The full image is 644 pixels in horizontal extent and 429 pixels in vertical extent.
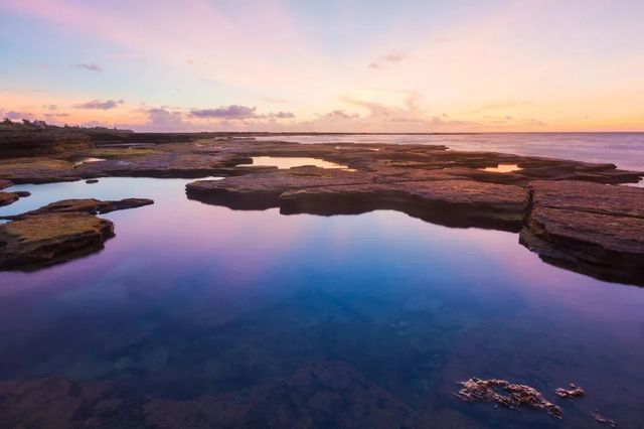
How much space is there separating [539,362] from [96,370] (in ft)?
24.2

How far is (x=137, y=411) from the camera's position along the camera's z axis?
5.54 meters

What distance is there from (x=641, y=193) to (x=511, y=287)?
1152 centimetres

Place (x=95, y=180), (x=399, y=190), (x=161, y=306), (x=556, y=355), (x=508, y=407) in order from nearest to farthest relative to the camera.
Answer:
(x=508, y=407) < (x=556, y=355) < (x=161, y=306) < (x=399, y=190) < (x=95, y=180)

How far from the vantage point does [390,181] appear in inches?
848

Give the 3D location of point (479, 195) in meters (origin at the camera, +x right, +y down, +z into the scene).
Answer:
(6.84, -0.81, 17.19)

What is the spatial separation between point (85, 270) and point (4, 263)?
211 cm

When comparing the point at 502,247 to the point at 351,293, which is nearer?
the point at 351,293

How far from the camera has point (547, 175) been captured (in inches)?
993

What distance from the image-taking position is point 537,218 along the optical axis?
1341cm

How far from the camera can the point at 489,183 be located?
2058cm

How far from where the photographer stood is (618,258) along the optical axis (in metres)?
10.5

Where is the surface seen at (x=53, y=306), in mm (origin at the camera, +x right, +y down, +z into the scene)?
(-5974, 2051, 8812)

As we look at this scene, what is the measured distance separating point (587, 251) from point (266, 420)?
1011 centimetres

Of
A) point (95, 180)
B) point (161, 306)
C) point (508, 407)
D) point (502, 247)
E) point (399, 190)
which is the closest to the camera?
point (508, 407)

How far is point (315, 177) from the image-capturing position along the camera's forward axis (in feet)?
75.3

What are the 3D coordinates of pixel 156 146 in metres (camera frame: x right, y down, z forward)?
(-24.94, -10.23, 59.59)

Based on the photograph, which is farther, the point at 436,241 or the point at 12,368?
the point at 436,241

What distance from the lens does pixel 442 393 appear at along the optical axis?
591 centimetres

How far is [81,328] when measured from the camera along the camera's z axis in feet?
25.7

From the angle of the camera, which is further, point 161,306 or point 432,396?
point 161,306

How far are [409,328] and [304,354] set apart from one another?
7.30 ft

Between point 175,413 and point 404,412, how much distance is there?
3184 millimetres
